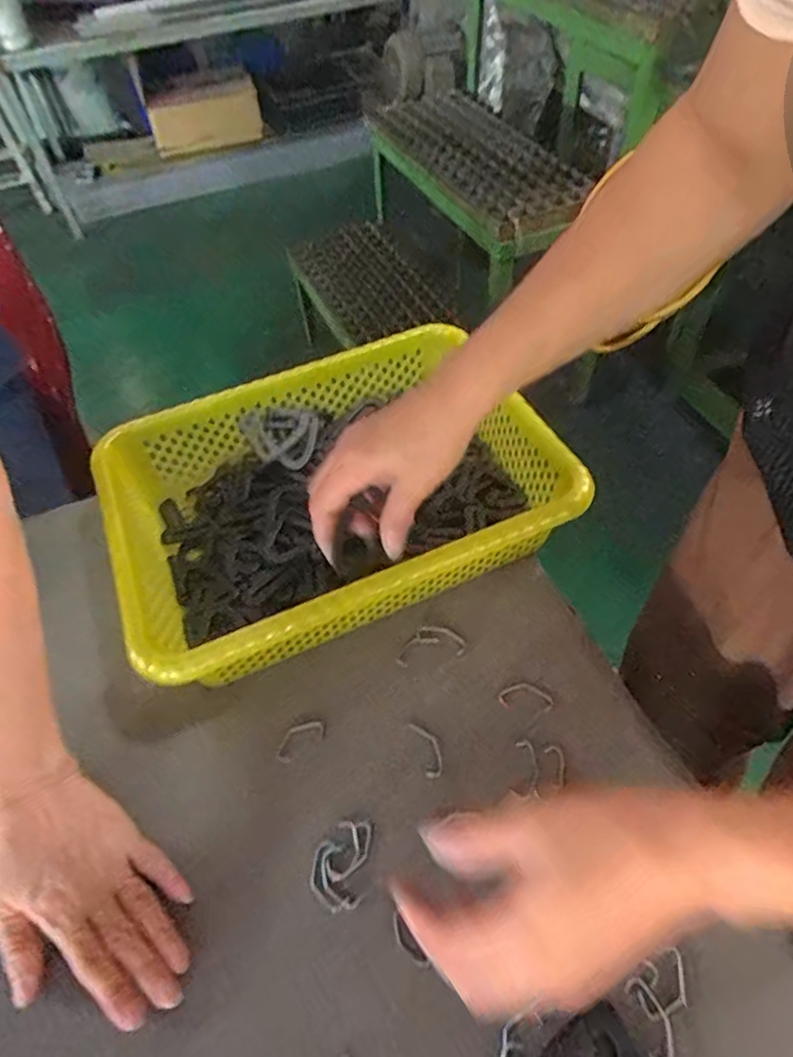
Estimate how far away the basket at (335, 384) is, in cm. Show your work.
Edge pixels: (121, 625), (587, 468)
True span ~ 42.4 cm
Apparent span = sqrt((587 - 121)**2 + (625 - 468)**2) = 492 px
Focal length ~ 600 px
Distance from the camera = focal length * true span / apparent span = 600 * 42.4 / 492 = 51.7 cm
